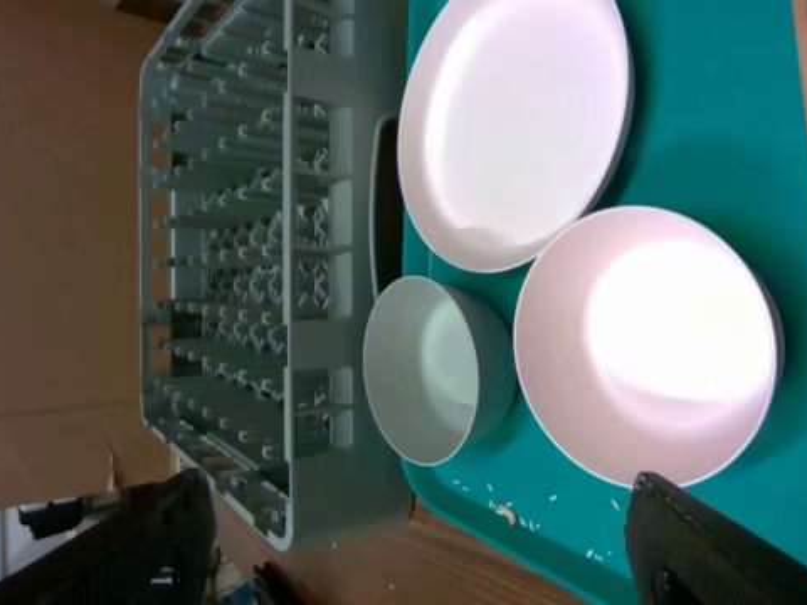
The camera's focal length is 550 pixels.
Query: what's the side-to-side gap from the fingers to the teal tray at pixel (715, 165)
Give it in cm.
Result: 13.4 to the right
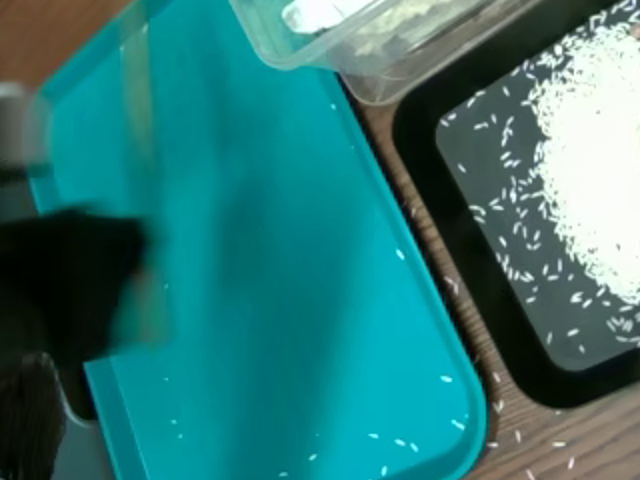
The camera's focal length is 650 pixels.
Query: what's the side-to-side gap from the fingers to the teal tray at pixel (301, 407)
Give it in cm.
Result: 4.6 to the left
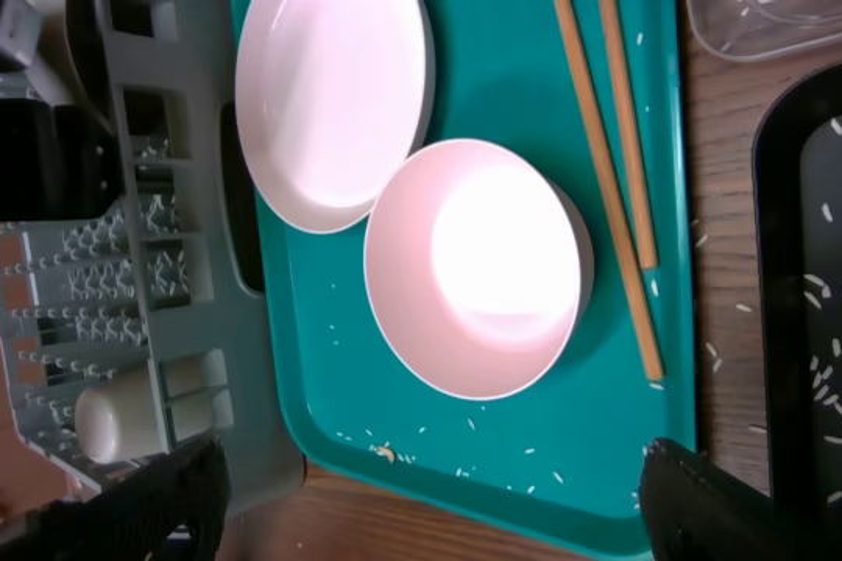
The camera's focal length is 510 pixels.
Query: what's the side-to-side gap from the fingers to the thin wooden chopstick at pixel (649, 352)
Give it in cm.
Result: 9.5 to the right
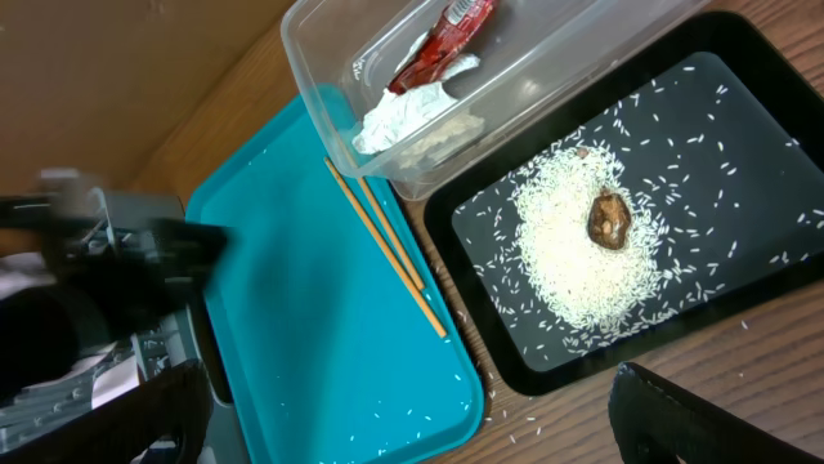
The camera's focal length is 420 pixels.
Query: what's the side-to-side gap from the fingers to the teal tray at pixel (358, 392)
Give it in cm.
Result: 5.3 to the left
